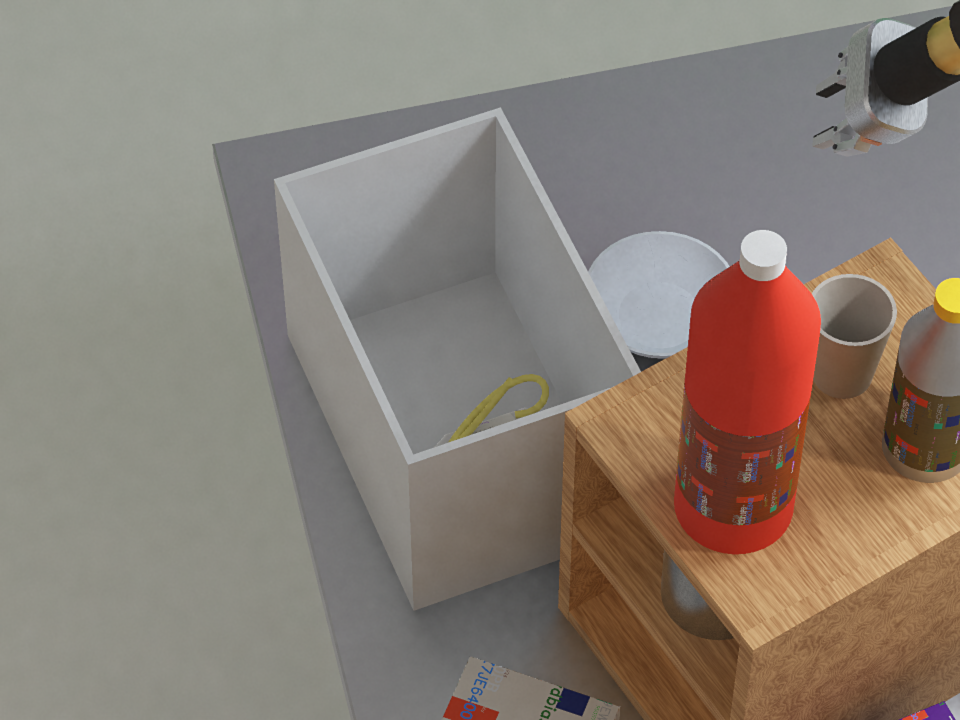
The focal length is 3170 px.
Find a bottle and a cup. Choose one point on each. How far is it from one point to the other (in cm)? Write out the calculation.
Bottle: pixel (746, 400), depth ≈ 213.9 cm
Cup: pixel (851, 333), depth ≈ 238.5 cm
Gap across the image ≈ 11.0 cm
Depth gap = 238.5 - 213.9 = 24.6 cm
Straight-line distance = sqrt(gap across the image^2 + depth gap^2) = sqrt(11.0^2 + 24.6^2) = 26.9 cm
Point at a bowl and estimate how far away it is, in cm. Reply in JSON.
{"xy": [654, 287], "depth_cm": 278.8}
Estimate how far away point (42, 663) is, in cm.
331.2
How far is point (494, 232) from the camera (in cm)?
275.1
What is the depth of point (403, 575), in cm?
259.7
